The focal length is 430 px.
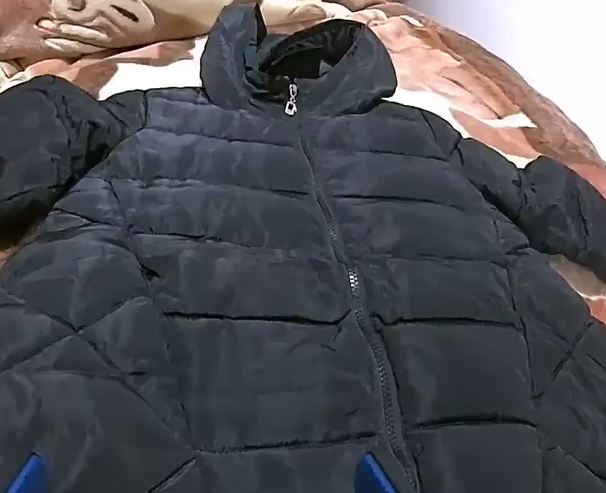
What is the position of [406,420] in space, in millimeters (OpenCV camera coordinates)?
(64, 96, 233)

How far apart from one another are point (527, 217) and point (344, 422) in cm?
35.0

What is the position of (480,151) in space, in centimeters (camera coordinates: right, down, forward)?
(23.2, -12.7, 51.8)

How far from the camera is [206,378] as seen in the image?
224mm

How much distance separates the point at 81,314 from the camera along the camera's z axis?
0.214 m

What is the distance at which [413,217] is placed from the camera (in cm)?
39.1

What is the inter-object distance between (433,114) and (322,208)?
28.3 cm

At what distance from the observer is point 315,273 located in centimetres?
31.1

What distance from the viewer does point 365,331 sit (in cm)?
27.7

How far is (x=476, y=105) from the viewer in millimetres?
760

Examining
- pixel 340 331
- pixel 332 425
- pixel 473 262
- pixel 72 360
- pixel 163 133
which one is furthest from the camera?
pixel 163 133

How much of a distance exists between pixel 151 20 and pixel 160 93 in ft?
1.057

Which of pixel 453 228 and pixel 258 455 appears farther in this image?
pixel 453 228

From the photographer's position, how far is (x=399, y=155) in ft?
1.546

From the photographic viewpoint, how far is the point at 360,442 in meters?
0.217

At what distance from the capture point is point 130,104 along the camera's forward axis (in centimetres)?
43.6

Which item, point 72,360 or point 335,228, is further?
point 335,228

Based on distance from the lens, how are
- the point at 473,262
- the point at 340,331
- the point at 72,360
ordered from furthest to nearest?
1. the point at 473,262
2. the point at 340,331
3. the point at 72,360

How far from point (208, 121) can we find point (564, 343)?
396 millimetres

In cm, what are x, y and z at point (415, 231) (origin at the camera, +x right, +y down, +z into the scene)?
(10.0, -1.6, 37.5)

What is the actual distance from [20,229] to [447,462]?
0.354 m

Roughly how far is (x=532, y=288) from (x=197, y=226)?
0.293m

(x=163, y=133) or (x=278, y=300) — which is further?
(x=163, y=133)
